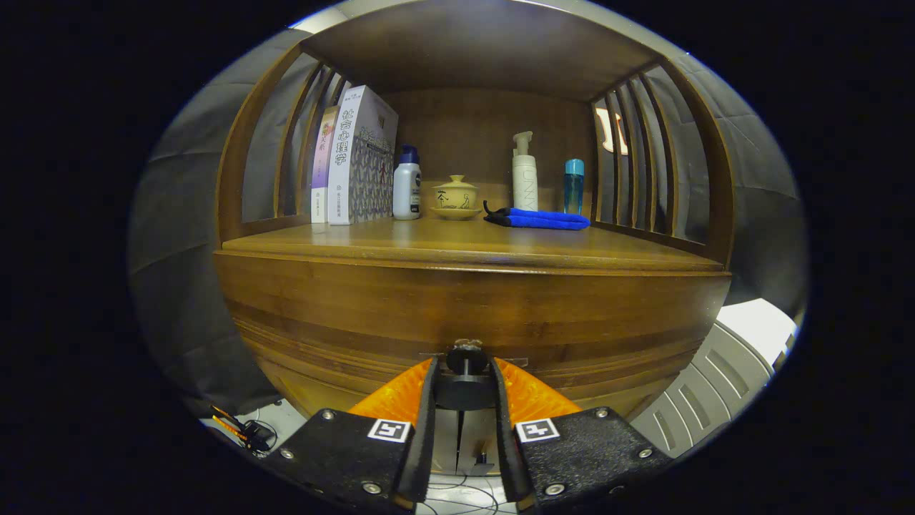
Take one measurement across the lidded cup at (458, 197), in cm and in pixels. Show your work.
Real size ≈ 6.5 cm
Edge pixels: (434, 197), (476, 197)
Size in pixels = 476 - 434 = 42 px
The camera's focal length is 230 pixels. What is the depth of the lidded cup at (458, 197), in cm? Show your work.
Depth = focal length · real size / size in pixels = 230 · 6.5 / 42 = 35.6 cm
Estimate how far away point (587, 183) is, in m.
0.436
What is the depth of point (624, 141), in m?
0.290
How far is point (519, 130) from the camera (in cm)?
40.5
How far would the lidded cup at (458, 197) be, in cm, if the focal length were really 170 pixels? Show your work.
Depth = focal length · real size / size in pixels = 170 · 6.5 / 42 = 26.3 cm
